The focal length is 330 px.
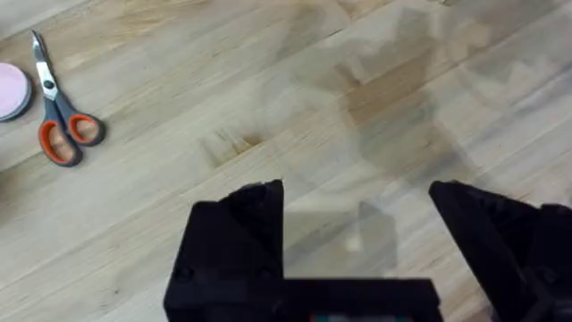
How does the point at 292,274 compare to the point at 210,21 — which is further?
the point at 210,21

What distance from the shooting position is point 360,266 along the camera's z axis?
0.414 meters

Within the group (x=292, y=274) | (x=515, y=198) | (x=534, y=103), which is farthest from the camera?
(x=534, y=103)

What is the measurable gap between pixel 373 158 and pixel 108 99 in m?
0.373

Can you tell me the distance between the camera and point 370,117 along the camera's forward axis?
45.6cm

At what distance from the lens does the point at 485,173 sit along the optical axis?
443 mm

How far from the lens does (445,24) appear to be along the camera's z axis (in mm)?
490

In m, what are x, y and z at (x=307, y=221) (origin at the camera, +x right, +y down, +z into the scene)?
(0.032, 0.074, 0.424)

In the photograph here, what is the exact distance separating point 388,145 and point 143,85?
0.351 metres

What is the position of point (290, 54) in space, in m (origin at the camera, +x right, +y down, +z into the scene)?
(0.010, -0.160, 0.472)

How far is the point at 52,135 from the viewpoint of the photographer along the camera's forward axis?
435mm

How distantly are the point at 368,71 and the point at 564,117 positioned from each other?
28.6 cm

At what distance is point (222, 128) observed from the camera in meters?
0.446

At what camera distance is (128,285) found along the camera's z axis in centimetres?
40.1

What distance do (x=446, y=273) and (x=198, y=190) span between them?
0.336 meters

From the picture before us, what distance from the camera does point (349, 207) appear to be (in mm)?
429

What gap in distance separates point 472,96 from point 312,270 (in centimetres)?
33.4

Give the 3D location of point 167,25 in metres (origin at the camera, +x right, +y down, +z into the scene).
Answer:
(-0.170, -0.203, 0.477)

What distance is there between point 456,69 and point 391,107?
11.6cm

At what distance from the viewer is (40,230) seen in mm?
411

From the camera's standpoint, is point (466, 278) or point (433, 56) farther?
point (433, 56)

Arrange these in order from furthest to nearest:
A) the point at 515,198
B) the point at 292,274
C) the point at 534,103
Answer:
the point at 534,103 > the point at 515,198 > the point at 292,274

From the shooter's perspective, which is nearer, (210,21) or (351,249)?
(351,249)
